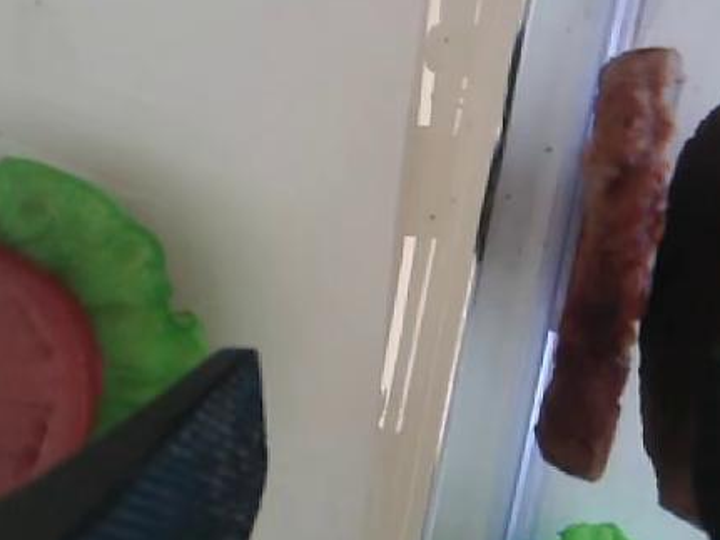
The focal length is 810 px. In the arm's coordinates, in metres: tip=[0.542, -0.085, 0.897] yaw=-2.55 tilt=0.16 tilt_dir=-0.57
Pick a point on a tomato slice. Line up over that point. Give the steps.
Tomato slice: pixel (20, 360)
Going straight down, the gripper lands at: (501, 233)
Error right in the image ≈ -0.122 m
Error up in the image ≈ -0.029 m
Image right, in the arm's axes = (cos(yaw), sin(yaw)) = (cos(-2.55), sin(-2.55)) = (-0.830, -0.558)
Image up, in the arm's axes = (-sin(yaw), cos(yaw)) = (0.558, -0.830)
Move = error right × image right + error up × image up = -0.122 × (-0.830, -0.558) + (-0.029) × (0.558, -0.830) = (0.085, 0.092) m
Target = tip + move = (0.542, -0.085) + (0.085, 0.092) = (0.627, 0.007) m
Distance to move = √(0.085² + 0.092²) = 0.125 m
Lined up before moving (within 0.02 m)? 0.125 ≥ 0.02, so no
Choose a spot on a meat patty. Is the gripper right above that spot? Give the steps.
Meat patty: pixel (627, 168)
Going straight down, the gripper lands at: (501, 233)
Error right in the image ≈ 0.023 m
Error up in the image ≈ 0.033 m
Image right, in the arm's axes = (cos(yaw), sin(yaw)) = (cos(-2.55), sin(-2.55)) = (-0.830, -0.558)
Image up, in the arm's axes = (-sin(yaw), cos(yaw)) = (0.558, -0.830)
Move = error right × image right + error up × image up = 0.023 × (-0.830, -0.558) + 0.033 × (0.558, -0.830) = (-0.001, -0.040) m
Target = tip + move = (0.542, -0.085) + (-0.001, -0.040) = (0.541, -0.125) m
Distance to move = √((-0.001)² + (-0.040)²) = 0.040 m
Lined up (within 0.02 m)? 0.040 ≥ 0.02, so no
